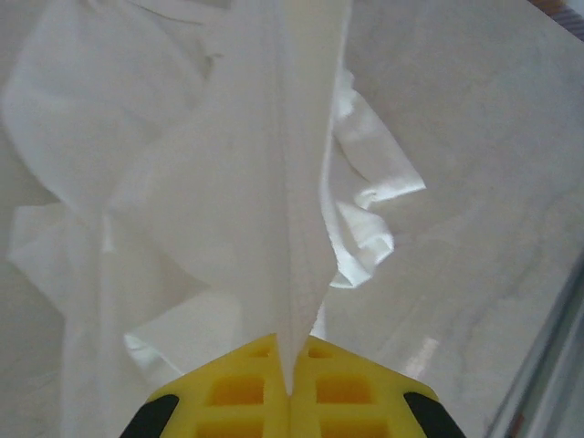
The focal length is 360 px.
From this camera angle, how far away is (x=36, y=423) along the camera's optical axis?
0.205 m

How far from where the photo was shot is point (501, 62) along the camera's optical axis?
0.412 m

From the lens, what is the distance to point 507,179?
344 millimetres

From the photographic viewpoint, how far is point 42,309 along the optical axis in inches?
8.96

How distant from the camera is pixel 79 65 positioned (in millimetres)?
303

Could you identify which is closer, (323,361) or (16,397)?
(323,361)

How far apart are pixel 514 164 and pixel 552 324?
0.154 m

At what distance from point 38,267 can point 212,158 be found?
142 mm

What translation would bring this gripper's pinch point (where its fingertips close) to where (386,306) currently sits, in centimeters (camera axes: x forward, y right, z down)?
(17.9, 7.5, 3.0)

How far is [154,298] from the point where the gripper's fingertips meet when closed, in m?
0.172

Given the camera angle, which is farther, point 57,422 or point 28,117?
point 28,117

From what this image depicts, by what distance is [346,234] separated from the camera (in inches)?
9.89

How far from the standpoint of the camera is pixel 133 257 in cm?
24.6

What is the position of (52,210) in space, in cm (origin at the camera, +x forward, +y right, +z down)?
(25.2, -16.7, -0.7)

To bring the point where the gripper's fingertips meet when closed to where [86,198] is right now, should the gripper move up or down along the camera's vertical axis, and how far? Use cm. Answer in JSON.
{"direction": "up", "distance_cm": 5.1}

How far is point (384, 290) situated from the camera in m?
0.277

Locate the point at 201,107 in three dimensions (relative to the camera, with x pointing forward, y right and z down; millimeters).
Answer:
(305, -73, -96)

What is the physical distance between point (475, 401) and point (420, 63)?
12.87 inches

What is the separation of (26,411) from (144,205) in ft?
0.461

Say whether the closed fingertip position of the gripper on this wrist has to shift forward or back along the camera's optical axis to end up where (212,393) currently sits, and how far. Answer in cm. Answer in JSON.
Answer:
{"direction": "back", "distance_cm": 2.5}

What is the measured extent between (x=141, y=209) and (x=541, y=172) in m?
0.376

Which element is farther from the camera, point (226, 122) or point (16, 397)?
point (226, 122)

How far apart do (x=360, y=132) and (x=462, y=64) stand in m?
0.172

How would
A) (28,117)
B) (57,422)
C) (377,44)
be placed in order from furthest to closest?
1. (377,44)
2. (28,117)
3. (57,422)

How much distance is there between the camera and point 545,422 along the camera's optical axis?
10.21 inches

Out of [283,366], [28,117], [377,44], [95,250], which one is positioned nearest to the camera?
[283,366]

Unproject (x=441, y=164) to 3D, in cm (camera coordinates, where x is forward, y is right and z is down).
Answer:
(33.5, 14.5, -5.2)
